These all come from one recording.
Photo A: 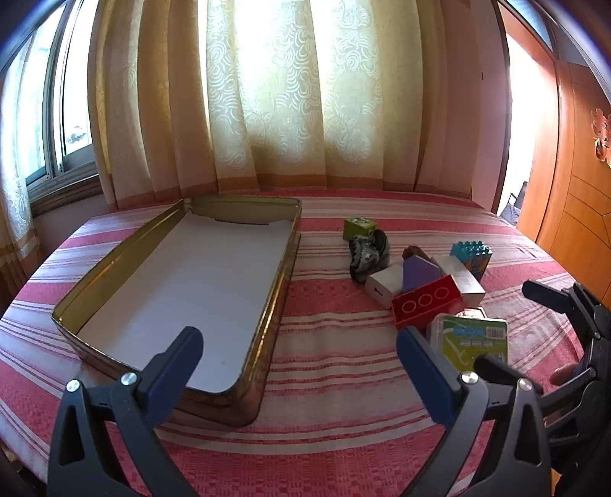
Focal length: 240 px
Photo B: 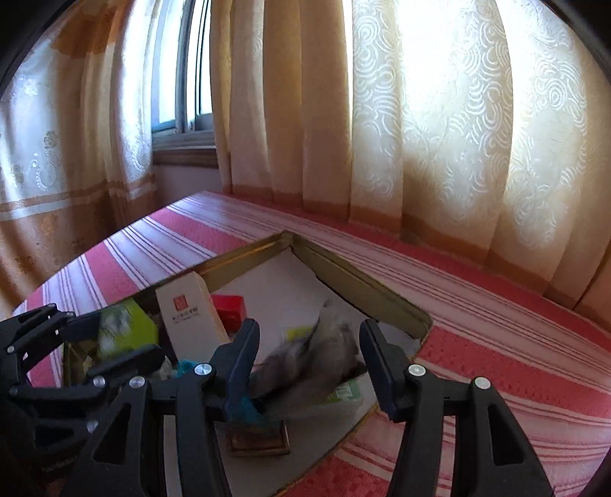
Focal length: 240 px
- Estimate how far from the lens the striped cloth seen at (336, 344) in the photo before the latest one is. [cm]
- 18.0 centimeters from the camera.
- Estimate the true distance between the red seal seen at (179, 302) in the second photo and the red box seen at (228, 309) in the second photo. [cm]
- The distance is about 4.4 centimeters.
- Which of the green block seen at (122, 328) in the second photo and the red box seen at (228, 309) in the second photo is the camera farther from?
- The red box lies farther out.
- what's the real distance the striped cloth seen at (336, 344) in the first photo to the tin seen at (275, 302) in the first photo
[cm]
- I'd say 6.3 centimeters.
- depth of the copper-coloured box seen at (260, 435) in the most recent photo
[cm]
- It's 11.9 centimeters away.
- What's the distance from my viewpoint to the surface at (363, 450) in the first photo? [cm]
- It's 10.6 centimeters away.
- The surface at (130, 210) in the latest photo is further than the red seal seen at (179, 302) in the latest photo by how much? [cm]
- The surface at (130, 210) in the latest photo is 50.1 centimeters farther back.
